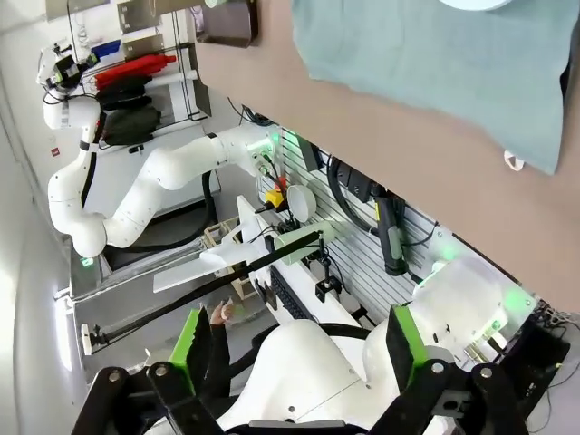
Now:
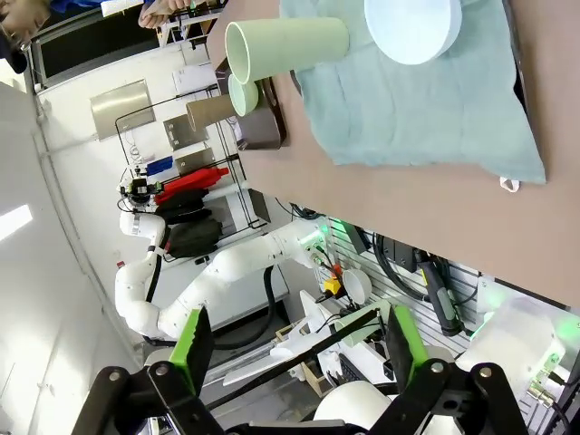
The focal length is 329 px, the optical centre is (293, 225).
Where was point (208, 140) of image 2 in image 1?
[161, 25]
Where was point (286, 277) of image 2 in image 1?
[220, 174]
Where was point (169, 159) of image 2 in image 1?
[117, 42]
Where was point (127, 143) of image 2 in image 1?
[76, 25]
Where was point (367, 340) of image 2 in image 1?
[303, 259]
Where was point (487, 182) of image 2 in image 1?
[488, 150]
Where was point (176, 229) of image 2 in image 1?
[113, 116]
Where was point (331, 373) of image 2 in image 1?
[259, 282]
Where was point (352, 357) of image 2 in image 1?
[284, 272]
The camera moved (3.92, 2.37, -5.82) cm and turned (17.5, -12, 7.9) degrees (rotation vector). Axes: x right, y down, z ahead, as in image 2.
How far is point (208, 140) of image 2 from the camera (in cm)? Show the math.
Match in image 1: (161, 25)
Lens distortion: too large to triangulate
Depth by eye ≈ 404.3 cm
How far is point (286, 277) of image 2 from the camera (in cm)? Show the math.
Match in image 1: (220, 174)
Lens distortion: small
With the camera's turn undone = (220, 174) rotated by (-17.5, 12, -7.9) degrees = (291, 281)
Parallax in x = 291 - 286 = 5 px, too small to triangulate
Depth by eye ≈ 470.8 cm
